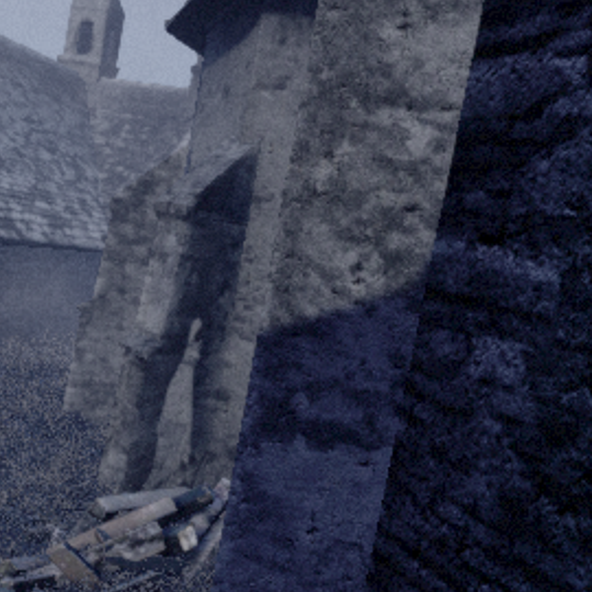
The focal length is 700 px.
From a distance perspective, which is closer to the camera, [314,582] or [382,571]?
[382,571]

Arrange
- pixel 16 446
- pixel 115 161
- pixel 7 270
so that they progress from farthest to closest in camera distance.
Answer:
pixel 115 161 → pixel 7 270 → pixel 16 446

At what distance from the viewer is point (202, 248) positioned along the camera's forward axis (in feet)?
29.9

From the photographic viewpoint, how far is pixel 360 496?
4.83m

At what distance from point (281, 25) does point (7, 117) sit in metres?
14.1

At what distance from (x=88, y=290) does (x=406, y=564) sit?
65.8 ft

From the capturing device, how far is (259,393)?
16.6 feet

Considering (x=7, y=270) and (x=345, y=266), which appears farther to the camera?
(x=7, y=270)

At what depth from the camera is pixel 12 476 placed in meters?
9.07

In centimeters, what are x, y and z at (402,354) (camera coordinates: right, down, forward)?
(75, 40, 476)

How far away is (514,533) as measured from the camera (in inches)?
53.6

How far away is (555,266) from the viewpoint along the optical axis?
1.38 m

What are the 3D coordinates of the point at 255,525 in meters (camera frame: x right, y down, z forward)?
(-0.27, 1.64, 5.06)

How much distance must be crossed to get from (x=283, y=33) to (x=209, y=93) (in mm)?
2682

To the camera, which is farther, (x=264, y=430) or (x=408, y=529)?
(x=264, y=430)

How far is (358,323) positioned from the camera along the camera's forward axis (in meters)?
4.85

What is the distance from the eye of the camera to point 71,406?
12211mm

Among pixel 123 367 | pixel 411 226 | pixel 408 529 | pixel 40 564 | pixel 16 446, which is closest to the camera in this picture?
pixel 408 529

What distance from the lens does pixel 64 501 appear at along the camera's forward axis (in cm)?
851

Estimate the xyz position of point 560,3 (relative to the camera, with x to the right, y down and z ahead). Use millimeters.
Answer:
(578, -635, 1475)

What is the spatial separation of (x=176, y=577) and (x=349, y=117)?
5087mm

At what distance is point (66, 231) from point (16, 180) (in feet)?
5.75

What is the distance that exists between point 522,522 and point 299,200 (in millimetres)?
3837
